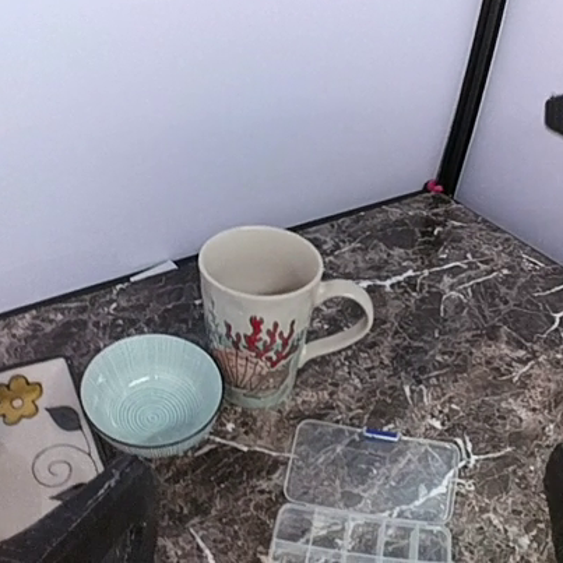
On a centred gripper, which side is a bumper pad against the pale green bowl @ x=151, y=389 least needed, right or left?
right
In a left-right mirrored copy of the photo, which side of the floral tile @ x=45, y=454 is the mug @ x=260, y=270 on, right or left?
left
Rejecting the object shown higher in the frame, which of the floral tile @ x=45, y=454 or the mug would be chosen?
the floral tile
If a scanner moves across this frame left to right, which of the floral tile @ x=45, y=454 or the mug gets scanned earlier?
the floral tile
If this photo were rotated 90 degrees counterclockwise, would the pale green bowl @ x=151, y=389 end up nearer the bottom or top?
bottom
